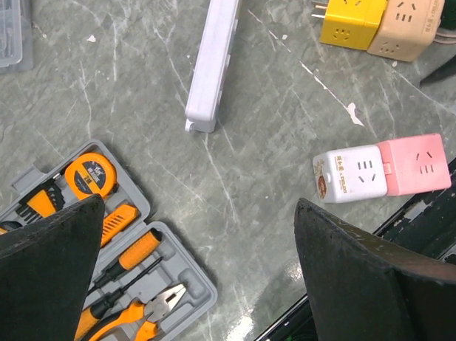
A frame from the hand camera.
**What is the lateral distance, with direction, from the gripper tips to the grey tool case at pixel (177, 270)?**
Left: 4 cm

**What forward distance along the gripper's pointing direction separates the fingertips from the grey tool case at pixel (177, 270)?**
Around 7 cm

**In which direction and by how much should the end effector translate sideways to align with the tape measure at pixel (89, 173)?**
Left: 14 cm

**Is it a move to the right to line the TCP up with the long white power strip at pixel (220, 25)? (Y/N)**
Y

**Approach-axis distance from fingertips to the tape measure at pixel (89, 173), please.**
Around 16 cm

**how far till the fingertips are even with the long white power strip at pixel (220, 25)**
Around 25 cm

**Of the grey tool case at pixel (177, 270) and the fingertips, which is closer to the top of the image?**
The fingertips

